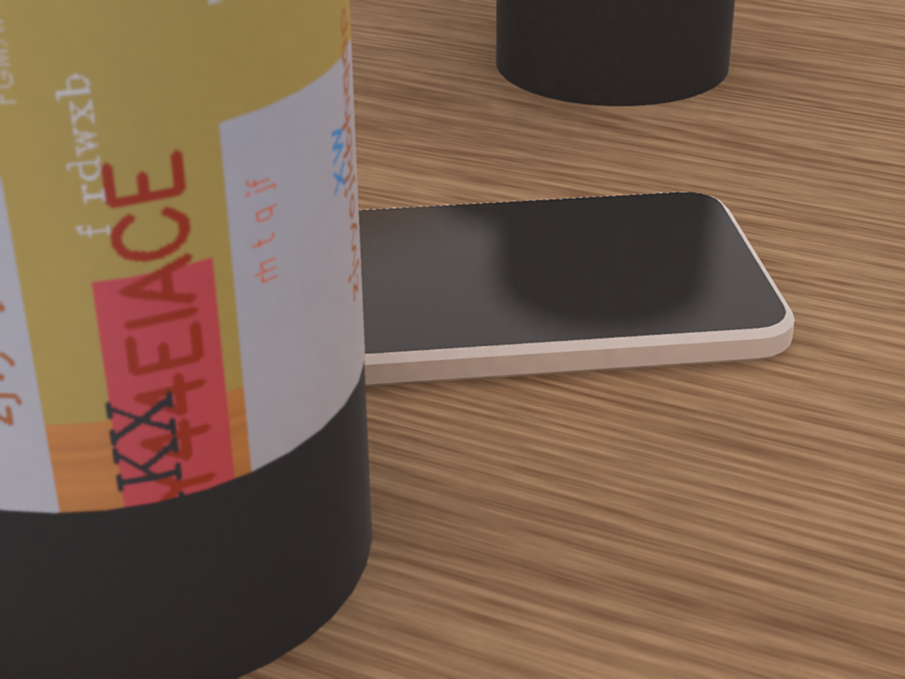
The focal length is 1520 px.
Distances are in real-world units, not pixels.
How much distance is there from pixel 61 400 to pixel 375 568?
0.265 feet

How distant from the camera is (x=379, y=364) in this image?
1.072ft

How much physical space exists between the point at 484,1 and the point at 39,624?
1.202 ft

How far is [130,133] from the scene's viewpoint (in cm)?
20.0

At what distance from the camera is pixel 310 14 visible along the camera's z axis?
0.703 feet

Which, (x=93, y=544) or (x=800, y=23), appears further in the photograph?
(x=800, y=23)

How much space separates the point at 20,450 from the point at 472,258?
16.2 cm

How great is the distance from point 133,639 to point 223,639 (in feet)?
0.049

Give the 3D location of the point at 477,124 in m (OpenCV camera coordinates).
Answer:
(0.008, -0.064, 0.456)

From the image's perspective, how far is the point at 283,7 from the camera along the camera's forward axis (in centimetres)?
20.8

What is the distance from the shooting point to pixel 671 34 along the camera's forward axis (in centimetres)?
45.9

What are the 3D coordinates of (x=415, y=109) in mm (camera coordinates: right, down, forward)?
(-11, -71, 467)

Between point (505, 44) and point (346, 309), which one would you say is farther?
point (505, 44)

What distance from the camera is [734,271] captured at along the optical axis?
358 millimetres

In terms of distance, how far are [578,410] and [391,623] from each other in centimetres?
7.6

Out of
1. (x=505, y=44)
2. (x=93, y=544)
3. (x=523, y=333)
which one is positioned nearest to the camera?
(x=93, y=544)

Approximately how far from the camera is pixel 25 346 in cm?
21.3

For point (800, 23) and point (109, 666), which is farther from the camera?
point (800, 23)

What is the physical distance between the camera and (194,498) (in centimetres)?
23.2

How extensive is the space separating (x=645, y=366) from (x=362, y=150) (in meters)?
0.140

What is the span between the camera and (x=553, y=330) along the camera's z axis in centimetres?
33.5

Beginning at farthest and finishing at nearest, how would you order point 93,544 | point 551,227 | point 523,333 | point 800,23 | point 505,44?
point 800,23 → point 505,44 → point 551,227 → point 523,333 → point 93,544

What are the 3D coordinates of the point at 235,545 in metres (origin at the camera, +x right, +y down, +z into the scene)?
(-0.034, 0.033, 0.241)
